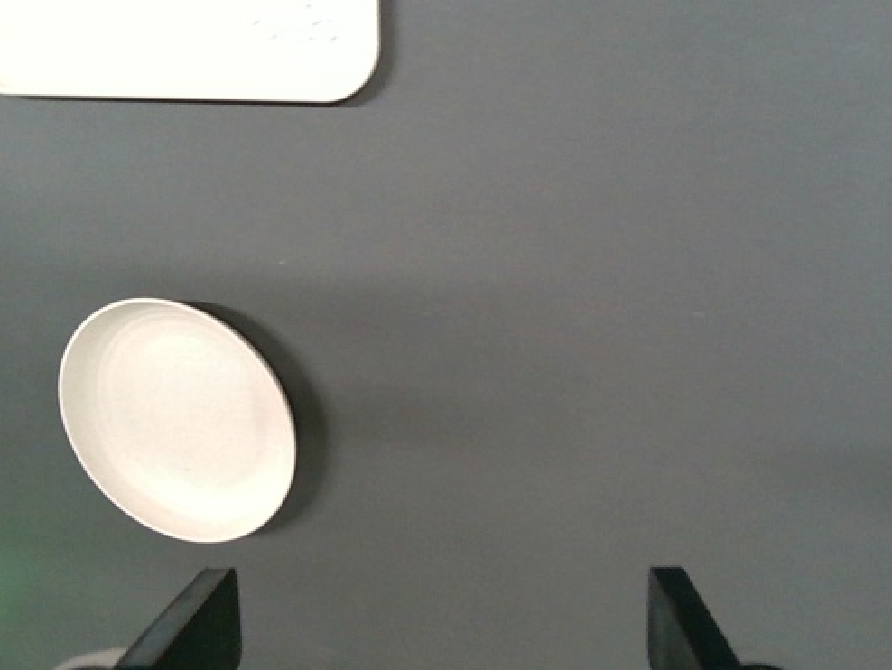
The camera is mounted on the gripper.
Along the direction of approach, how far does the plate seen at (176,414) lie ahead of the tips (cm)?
The plate seen at (176,414): 37.7 cm.
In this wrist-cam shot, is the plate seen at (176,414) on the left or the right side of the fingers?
Left!
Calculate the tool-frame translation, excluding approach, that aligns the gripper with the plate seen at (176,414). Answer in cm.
You'd move 21.8 cm to the left and 3.7 cm down.
